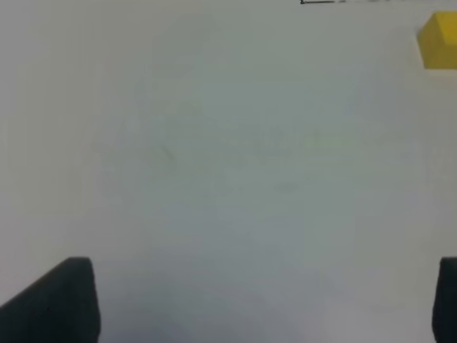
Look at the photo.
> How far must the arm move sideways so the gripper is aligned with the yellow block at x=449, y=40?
Around 0.177 m right.
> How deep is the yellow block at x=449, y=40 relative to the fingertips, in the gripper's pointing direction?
Approx. 0.353 m.
